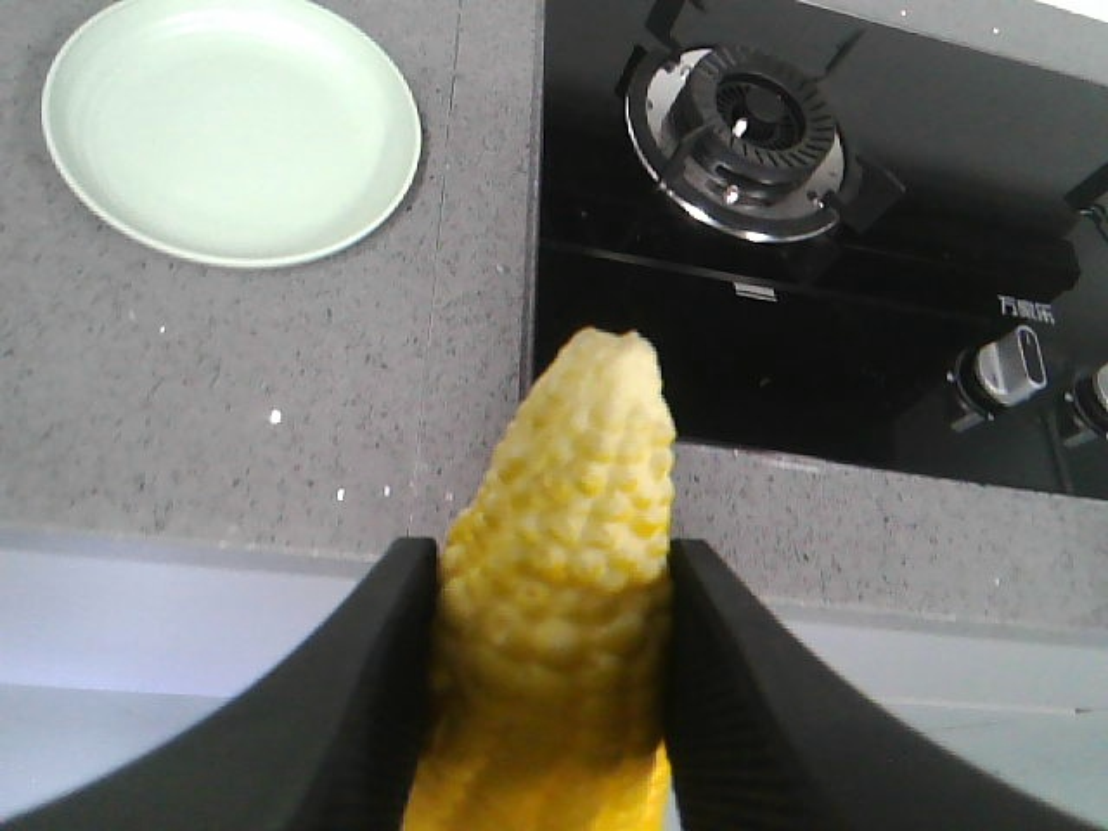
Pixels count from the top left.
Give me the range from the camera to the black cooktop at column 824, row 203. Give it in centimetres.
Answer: Maybe 59.1 cm.
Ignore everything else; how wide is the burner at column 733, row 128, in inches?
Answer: roughly 6.8 in
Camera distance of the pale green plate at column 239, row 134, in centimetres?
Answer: 49.6 cm.
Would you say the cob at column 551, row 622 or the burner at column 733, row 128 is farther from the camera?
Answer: The burner is the more distant one.
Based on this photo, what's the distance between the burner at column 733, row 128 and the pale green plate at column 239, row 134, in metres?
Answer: Straight line: 0.313 m.
